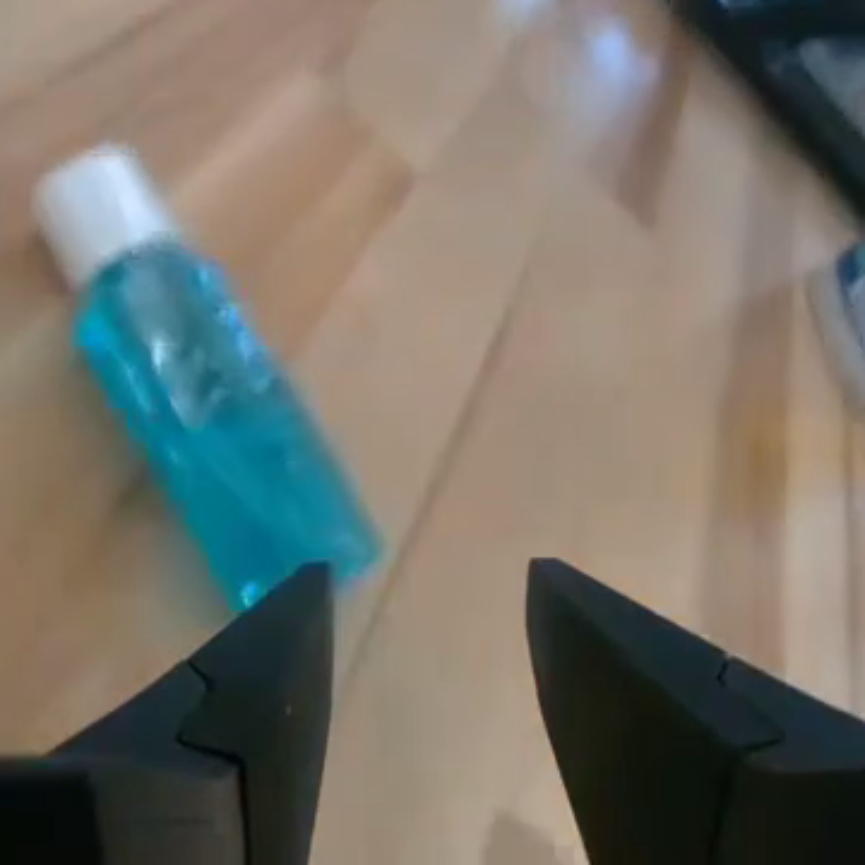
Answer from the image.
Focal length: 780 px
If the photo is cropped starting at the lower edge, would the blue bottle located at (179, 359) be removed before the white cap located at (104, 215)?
yes
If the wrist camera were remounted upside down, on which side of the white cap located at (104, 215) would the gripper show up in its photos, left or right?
left
